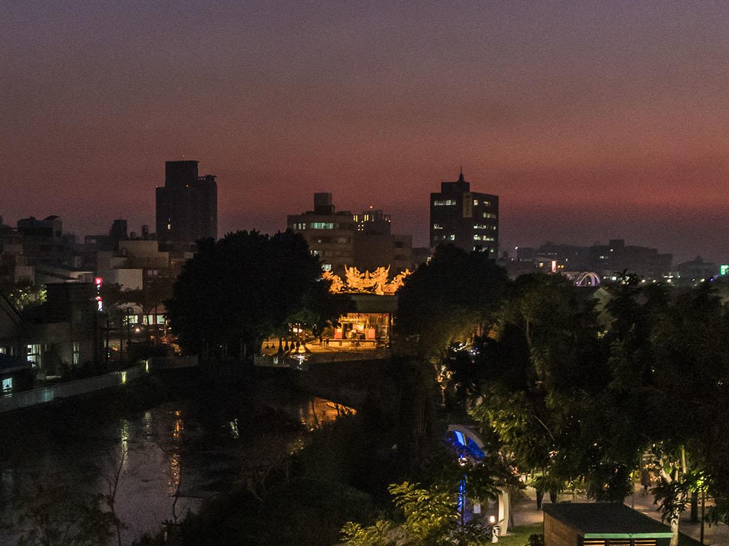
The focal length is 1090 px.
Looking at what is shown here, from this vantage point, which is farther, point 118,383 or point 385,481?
point 118,383

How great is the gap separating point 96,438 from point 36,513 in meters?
30.3

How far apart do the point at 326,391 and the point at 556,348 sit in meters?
44.5

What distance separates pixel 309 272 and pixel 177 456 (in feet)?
98.9

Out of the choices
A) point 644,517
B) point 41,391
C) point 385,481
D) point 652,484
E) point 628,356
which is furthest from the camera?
point 41,391

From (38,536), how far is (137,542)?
3.76 metres

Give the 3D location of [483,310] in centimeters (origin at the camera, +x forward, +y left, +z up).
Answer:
(6257, -649, -225)

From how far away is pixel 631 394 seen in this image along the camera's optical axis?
69.0ft

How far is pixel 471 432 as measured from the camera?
123 feet

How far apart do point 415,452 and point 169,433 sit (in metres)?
17.5

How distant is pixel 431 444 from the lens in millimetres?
38806

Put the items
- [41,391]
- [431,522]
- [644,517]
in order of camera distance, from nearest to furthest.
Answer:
[431,522], [644,517], [41,391]

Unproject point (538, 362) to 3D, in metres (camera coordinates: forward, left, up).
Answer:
(23.52, -3.58, -1.95)

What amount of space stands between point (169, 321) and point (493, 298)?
70.5 feet

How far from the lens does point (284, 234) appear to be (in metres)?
74.7

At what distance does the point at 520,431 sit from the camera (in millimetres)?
23238

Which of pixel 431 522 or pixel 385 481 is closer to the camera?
pixel 431 522

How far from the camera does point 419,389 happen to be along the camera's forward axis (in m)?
42.9

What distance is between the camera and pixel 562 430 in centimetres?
2208

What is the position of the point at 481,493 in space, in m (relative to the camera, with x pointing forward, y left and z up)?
(20.47, -2.15, -4.16)

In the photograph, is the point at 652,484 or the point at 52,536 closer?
the point at 52,536

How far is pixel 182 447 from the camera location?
155 ft

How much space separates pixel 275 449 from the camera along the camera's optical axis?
154 feet
